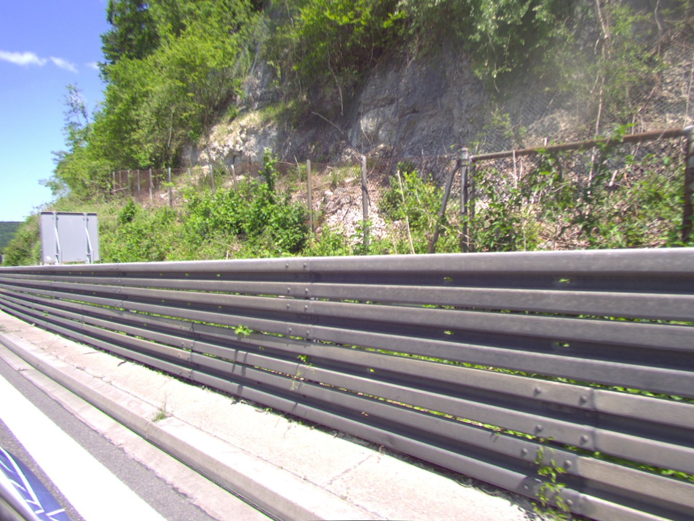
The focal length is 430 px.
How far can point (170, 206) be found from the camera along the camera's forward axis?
17.9m

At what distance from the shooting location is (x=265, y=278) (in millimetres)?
3724

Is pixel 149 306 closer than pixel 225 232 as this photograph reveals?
Yes

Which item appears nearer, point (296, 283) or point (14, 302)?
point (296, 283)

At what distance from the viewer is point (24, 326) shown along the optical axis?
10593 millimetres

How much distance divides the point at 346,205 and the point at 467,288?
851 centimetres

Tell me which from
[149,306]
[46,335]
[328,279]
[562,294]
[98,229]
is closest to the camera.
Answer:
[562,294]

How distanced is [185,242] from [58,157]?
174 ft

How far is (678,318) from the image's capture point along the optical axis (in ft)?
5.81

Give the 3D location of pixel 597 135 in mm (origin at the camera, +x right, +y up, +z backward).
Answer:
(2017, 981, -3409)

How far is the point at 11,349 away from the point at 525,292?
30.4 feet

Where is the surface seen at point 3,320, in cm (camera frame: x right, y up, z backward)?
(-911, -154, -1186)

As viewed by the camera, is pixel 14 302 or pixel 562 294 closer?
pixel 562 294

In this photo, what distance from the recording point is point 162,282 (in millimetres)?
5059

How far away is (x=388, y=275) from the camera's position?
293 centimetres

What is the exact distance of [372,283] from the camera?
2.89 meters

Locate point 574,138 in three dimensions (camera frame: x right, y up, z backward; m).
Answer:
(1.91, 0.99, -3.55)

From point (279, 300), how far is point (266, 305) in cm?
207

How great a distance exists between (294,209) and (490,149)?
587 cm

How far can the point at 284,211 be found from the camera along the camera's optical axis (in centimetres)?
1023

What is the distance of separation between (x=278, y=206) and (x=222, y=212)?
2595 mm

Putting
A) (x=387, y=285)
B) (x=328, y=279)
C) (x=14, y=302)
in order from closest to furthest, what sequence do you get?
(x=387, y=285)
(x=328, y=279)
(x=14, y=302)

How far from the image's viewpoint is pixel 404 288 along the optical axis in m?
2.72
